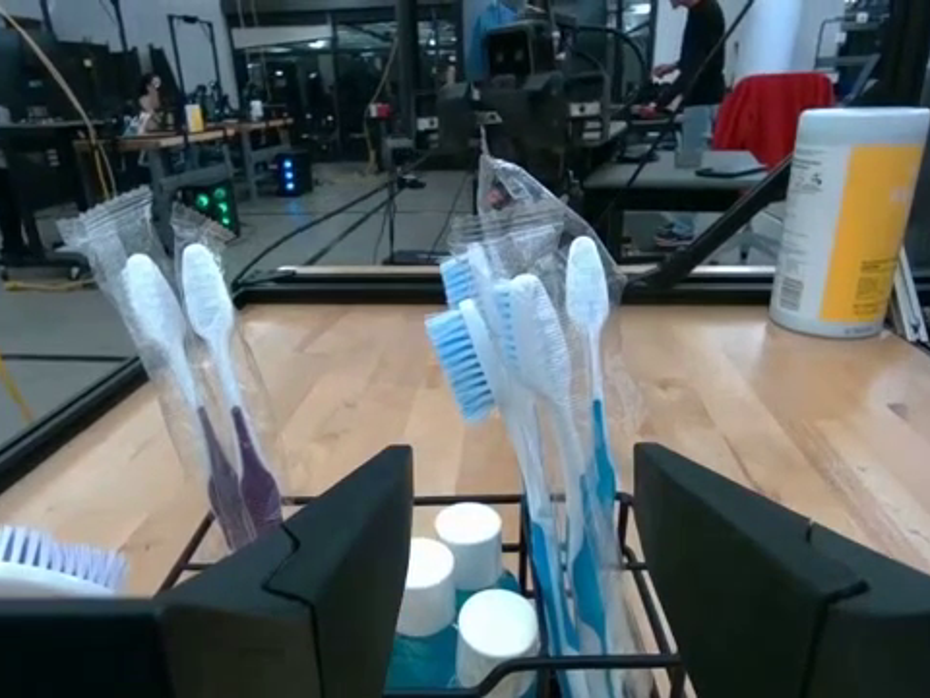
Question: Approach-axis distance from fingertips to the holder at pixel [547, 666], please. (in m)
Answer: 0.027 meters

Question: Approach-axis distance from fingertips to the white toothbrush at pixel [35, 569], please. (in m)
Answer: 0.011 meters

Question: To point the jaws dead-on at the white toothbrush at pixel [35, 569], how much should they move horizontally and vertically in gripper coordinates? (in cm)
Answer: 10.0 centimeters to the left, then 3.2 centimeters down

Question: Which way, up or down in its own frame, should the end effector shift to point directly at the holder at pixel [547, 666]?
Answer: down

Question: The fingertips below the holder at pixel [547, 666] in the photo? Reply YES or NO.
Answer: NO

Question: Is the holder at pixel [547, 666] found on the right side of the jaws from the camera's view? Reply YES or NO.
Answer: YES

